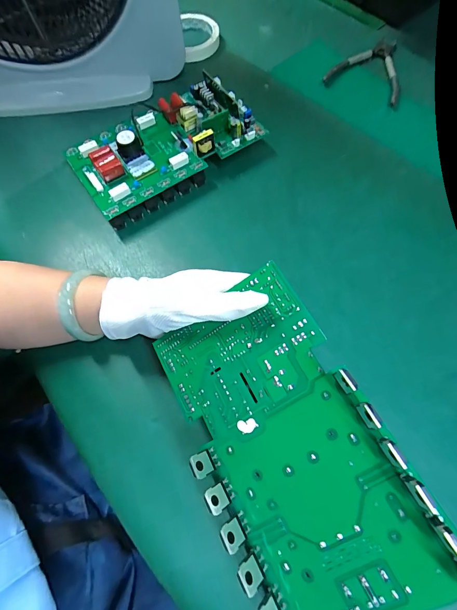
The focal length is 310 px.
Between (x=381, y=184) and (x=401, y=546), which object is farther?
(x=381, y=184)

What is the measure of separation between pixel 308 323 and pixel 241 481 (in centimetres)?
12.4

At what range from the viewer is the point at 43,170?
16.65 inches

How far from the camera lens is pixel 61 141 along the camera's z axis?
44.6cm

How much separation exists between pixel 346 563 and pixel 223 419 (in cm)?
11.6

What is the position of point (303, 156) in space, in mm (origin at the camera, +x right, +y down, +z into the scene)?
(101, -199, 422)

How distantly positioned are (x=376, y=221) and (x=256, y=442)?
30.3cm

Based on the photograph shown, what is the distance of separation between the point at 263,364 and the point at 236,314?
0.044 m

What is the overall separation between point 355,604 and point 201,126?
0.454 m

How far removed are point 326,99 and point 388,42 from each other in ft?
0.502

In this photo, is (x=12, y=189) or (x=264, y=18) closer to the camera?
(x=12, y=189)

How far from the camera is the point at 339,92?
468mm

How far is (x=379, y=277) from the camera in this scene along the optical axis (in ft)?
1.181

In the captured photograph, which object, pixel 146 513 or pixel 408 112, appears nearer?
pixel 146 513

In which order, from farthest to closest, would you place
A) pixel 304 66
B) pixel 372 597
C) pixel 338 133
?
pixel 304 66, pixel 338 133, pixel 372 597

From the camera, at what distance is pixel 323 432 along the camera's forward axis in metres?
0.215

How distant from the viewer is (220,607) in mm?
246

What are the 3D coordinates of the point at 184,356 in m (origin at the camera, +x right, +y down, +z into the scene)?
(-0.037, 0.043, 0.264)

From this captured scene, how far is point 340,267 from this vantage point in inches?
14.38

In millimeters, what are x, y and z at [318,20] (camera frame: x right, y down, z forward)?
(156, -495, 548)

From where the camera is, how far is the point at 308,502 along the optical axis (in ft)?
0.689

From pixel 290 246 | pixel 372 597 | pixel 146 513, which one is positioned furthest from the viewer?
pixel 290 246

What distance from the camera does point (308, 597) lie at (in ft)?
0.651
